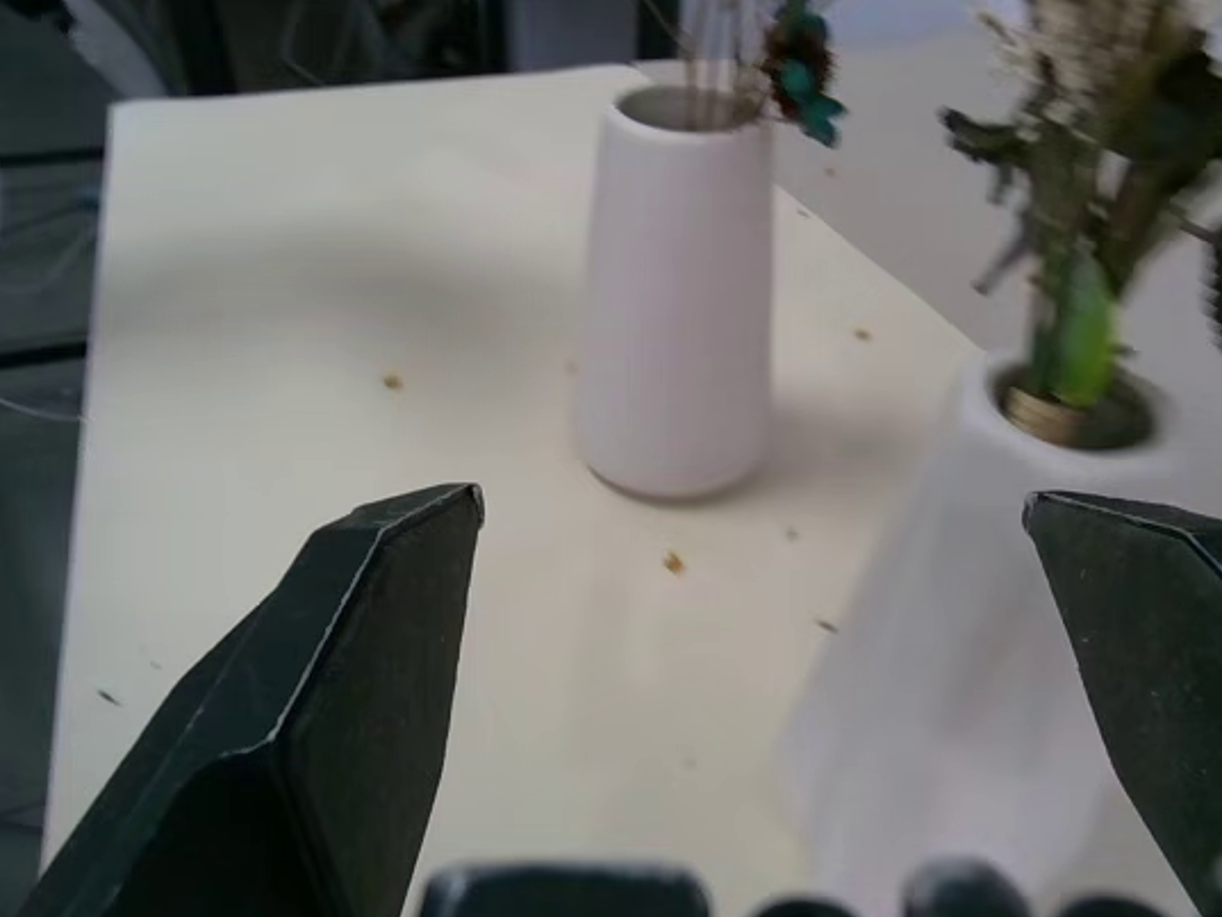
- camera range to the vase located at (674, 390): 31.6 centimeters
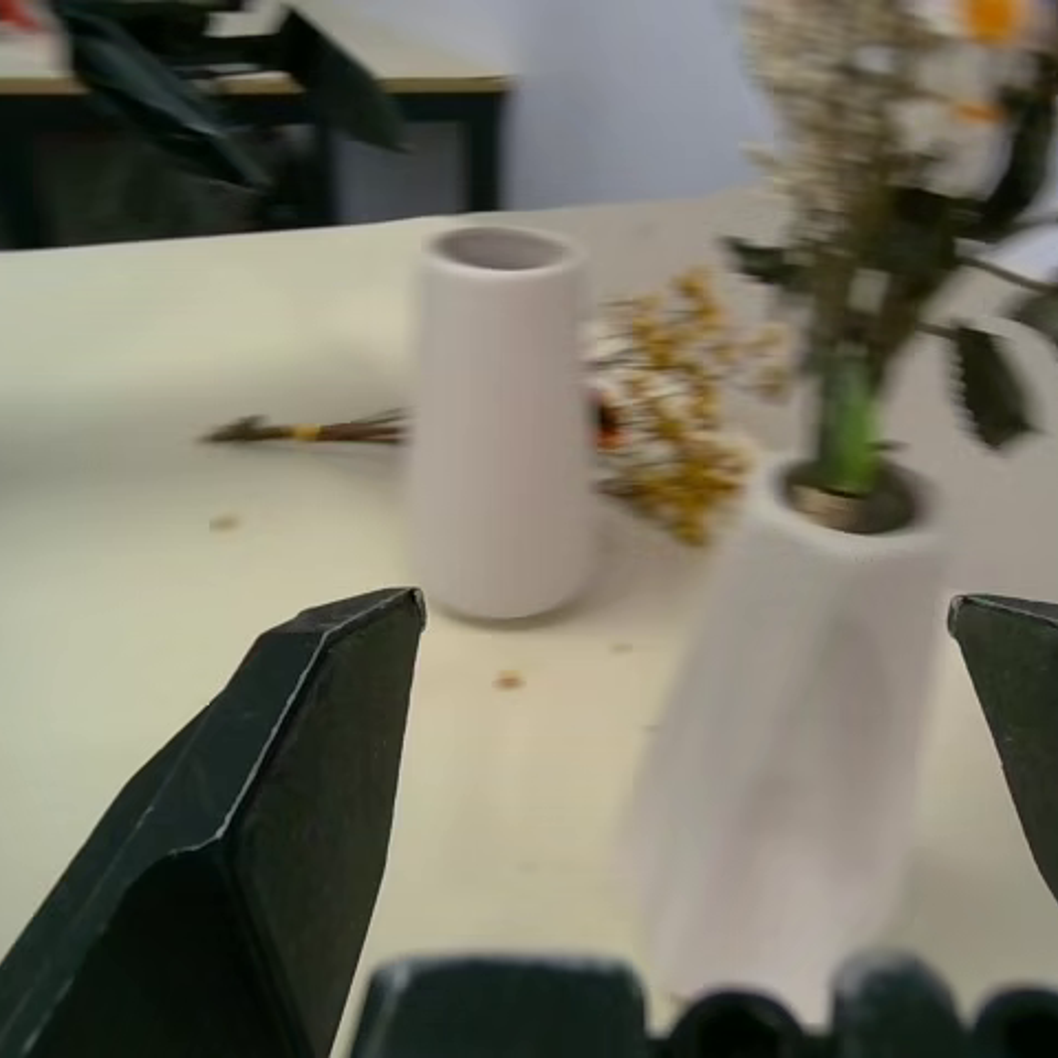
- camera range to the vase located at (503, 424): 30.6 centimeters
